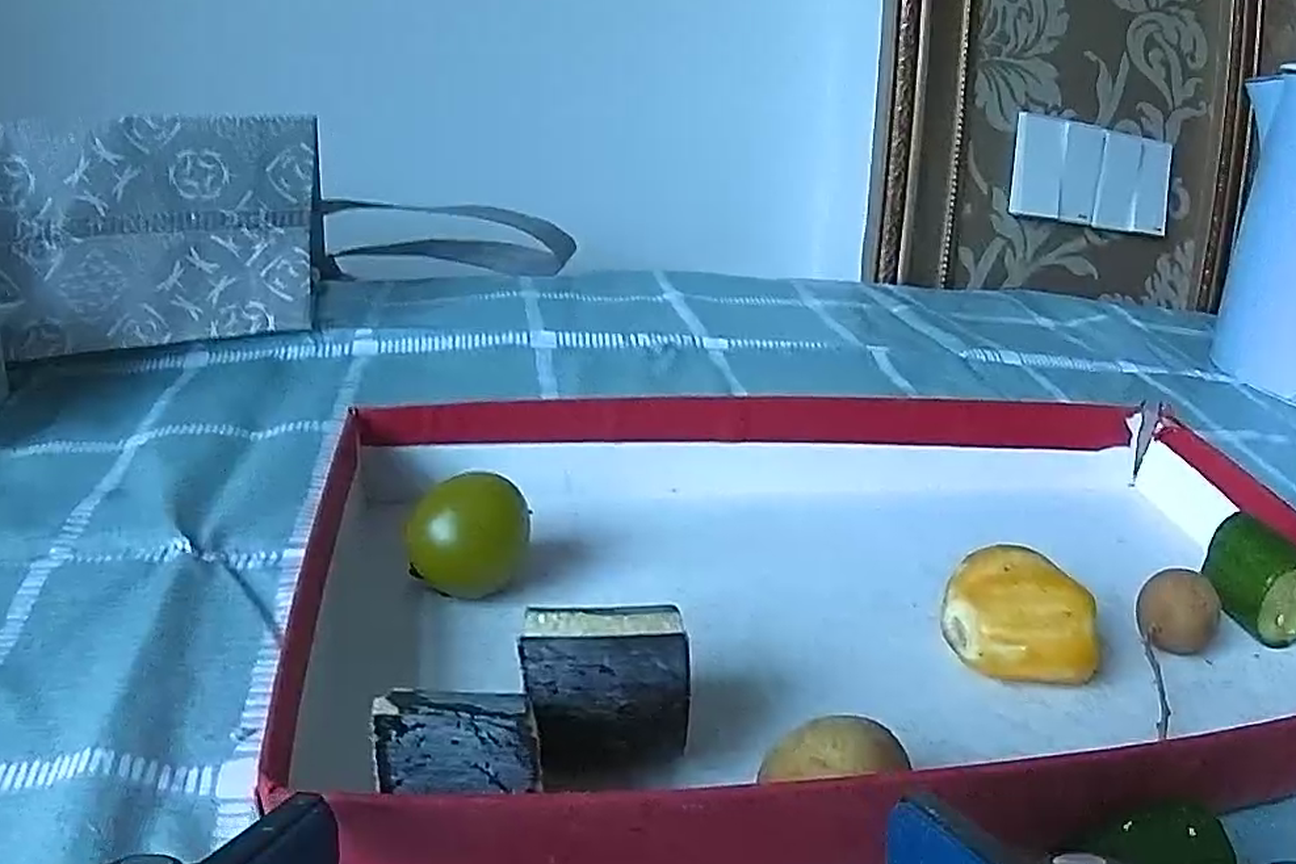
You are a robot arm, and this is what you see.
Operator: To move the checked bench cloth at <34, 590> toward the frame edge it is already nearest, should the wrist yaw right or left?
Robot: right
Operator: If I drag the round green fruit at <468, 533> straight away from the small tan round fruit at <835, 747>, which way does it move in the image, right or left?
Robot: left
